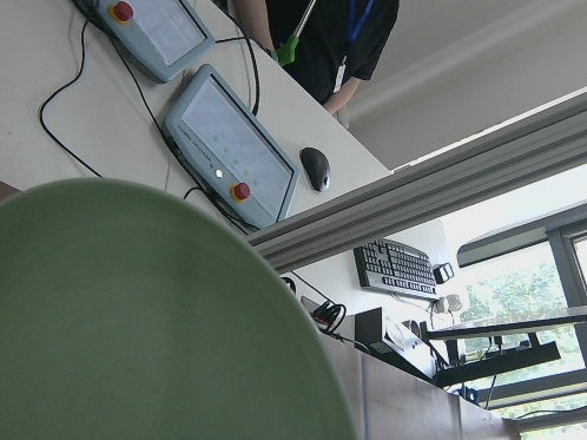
The spot at (349, 295) closer than 2 m to the lens? Return a boolean.
=> true
What's the distance from my viewpoint to the spot at (388, 342) in meters? Tell me briefly.
=> The depth is 1.16 m.
distance from camera to the spot at (403, 361) in meters? Tell me briefly.
=> 1.21 m from the camera.
So is the spot at (439, 370) further from the camera than 2.4 m, would you say? Return a boolean.
=> false
Which of these is closer to the viewer: the spot at (311, 54) or the spot at (121, 97)? Tell me briefly.
=> Pretty sure it's the spot at (121, 97).
How far off is the spot at (373, 284) from whoever took this picture in meters? Tell me briefly.
=> The spot at (373, 284) sits about 1.30 m away.
What's the straight distance from the spot at (349, 295) over to the spot at (439, 370) in meters? Tell me briefly.
=> 0.36 m or so.
